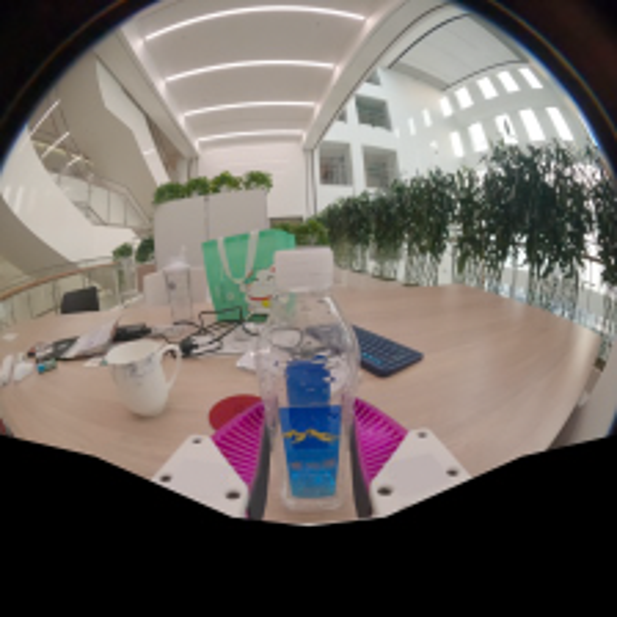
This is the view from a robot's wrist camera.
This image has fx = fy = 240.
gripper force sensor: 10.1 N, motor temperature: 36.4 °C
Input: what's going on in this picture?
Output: a gripper with magenta fingers is at a clear bottle with a blue label on a wooden table, with a mug, a keyboard, a green bag and some cables nearby in a bright, plant-lined indoor space.
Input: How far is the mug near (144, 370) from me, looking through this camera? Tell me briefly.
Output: 9.7 in, roughly.
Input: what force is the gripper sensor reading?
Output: the gripper force sensor reads 10.1 N.
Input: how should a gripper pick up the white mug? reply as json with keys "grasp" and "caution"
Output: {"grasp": "close gently on the handle or around the body, keeping it upright", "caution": "it may be breakable and could have liquid in it, so avoid squeezing hard or tipping it"}
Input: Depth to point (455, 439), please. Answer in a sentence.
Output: I'd say 8.3 in.
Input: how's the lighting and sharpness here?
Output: brightly lit, but a bit soft and low-res
